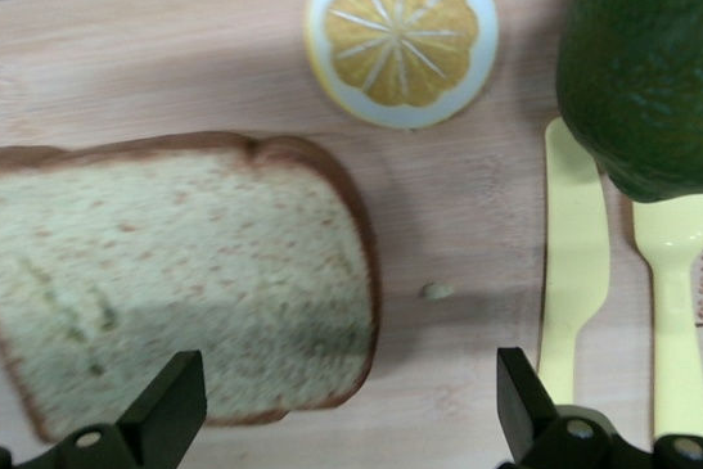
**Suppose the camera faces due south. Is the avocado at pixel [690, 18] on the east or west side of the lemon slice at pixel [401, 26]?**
west

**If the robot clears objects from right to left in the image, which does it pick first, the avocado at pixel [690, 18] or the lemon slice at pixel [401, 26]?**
the avocado

